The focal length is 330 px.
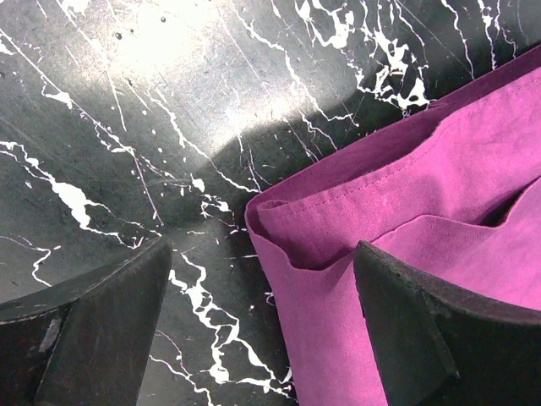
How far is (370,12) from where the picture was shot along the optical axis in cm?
21.9

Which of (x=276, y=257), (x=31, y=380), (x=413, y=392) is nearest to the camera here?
(x=31, y=380)

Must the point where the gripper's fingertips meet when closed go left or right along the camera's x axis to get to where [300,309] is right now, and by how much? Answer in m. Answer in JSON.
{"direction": "right", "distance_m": 0.021}

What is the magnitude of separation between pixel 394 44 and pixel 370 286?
189 millimetres

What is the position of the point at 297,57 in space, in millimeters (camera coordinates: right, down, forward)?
(21, -93, 207)

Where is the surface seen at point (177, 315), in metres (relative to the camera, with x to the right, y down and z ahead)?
(-0.058, 0.074, 0.220)

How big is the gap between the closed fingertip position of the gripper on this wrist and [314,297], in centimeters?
4.2

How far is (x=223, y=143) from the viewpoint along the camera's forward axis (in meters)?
0.20

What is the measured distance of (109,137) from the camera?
176mm

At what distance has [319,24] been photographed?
207 mm

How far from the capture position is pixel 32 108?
15.8cm

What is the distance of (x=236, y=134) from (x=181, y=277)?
9.7 cm

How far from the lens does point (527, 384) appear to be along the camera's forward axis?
0.06m

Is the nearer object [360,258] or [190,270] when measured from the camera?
[360,258]

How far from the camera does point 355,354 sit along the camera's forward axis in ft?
0.58

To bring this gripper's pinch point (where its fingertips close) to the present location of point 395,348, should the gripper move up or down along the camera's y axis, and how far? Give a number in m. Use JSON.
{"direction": "down", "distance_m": 0.025}

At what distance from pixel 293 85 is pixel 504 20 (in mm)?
205

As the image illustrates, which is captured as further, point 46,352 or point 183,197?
point 183,197

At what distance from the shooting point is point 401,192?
6.42 inches

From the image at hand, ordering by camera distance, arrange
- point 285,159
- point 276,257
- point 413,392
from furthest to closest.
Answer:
point 285,159 > point 276,257 > point 413,392

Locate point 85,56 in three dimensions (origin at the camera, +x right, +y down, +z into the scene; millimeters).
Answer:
(-88, -73, 162)

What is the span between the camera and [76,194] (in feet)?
0.58

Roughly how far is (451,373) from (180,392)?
22.0cm

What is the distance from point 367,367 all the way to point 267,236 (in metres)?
0.09

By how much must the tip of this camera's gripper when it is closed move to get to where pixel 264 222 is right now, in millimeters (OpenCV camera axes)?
(2, -9, 27)

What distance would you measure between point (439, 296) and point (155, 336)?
19.0 cm

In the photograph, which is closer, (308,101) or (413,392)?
(413,392)
